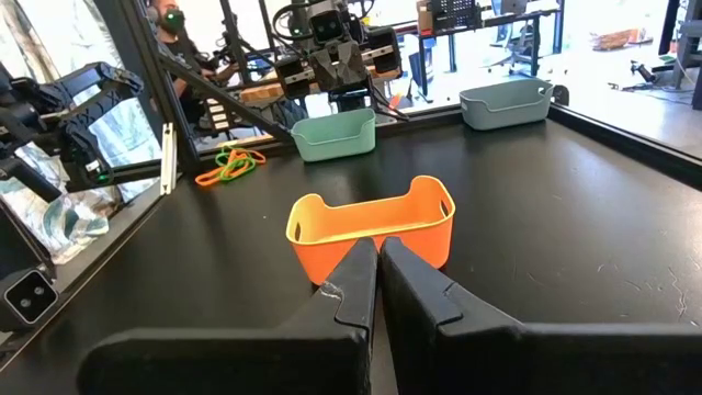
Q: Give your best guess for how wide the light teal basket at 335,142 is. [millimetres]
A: It's about 140 millimetres across.
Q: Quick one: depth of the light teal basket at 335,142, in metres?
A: Estimated at 0.626 metres.
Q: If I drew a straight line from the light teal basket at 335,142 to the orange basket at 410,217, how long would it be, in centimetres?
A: Straight line: 28.0 centimetres.
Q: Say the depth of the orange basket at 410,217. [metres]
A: 0.391 metres from the camera.
